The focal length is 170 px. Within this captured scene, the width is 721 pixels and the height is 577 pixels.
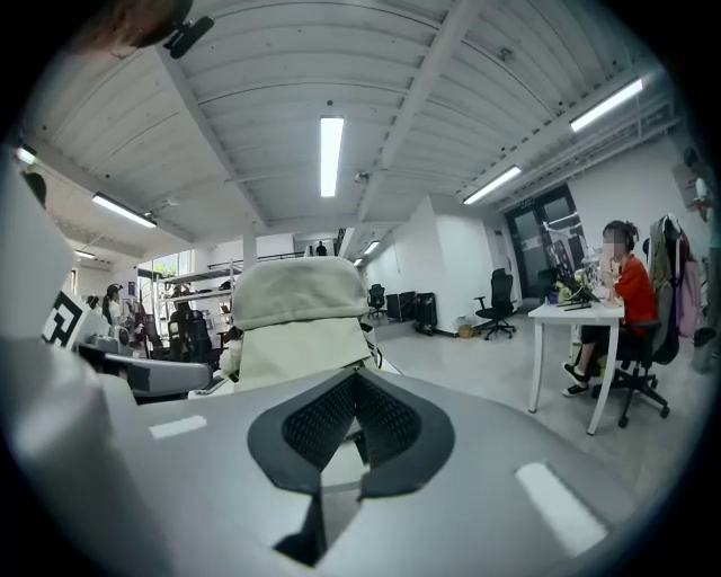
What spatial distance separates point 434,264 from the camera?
343.7 centimetres

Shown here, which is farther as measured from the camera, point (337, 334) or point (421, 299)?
point (421, 299)

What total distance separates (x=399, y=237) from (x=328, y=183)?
2.860m

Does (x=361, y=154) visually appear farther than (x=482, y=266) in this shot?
No

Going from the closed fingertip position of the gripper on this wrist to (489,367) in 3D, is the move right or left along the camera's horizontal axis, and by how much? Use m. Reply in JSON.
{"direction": "right", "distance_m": 1.570}

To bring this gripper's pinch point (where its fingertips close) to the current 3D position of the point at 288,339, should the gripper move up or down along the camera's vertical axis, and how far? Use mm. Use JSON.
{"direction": "down", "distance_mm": 48}

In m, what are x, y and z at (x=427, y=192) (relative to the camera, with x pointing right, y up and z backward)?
(1.521, 2.035, -3.254)

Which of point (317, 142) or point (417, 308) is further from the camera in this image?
point (417, 308)

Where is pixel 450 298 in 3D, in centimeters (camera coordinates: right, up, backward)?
(183.6, -24.2, -311.2)

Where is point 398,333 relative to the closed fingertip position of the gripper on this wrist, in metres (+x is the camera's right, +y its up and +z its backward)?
(0.968, -1.058, -3.745)

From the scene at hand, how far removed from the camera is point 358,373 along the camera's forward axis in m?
0.098

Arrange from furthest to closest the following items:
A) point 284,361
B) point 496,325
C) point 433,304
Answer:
point 433,304 → point 496,325 → point 284,361

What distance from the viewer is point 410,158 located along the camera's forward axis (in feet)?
7.431

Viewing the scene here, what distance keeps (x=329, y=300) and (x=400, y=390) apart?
26.8 cm

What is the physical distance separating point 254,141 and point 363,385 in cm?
258.3

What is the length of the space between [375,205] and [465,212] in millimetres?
2171

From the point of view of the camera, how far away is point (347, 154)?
6.793 feet

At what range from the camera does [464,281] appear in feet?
10.446

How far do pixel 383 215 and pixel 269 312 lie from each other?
426.0 cm

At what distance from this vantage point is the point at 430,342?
3.035 meters

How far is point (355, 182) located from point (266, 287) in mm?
3016

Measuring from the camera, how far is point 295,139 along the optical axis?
162.0cm

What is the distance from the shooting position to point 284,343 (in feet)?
0.951

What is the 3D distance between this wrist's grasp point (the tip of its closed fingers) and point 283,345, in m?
0.228

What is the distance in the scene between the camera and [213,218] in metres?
2.592

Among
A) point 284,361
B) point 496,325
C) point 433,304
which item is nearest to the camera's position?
point 284,361

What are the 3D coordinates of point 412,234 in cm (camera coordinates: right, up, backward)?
(137.2, 126.1, -398.9)
